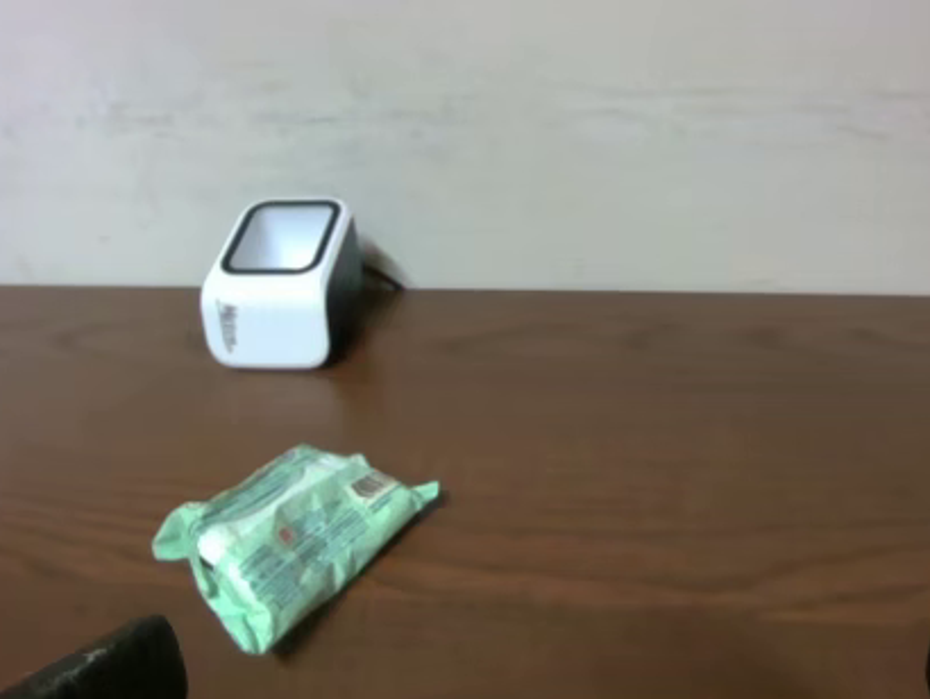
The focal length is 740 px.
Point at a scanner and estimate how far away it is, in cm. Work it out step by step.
Location: (282, 287)
Endpoints: (205, 283), (361, 283)
Span in the image = 361 - 205 = 156 px
True span ≈ 11.0 cm
Depth = focal length * true span / span in the image = 740 * 11.0 / 156 = 52.2 cm
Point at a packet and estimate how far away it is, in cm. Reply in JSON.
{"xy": [293, 541], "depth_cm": 31.1}
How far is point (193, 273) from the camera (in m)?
0.64
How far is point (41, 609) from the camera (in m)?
0.32
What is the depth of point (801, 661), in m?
0.29
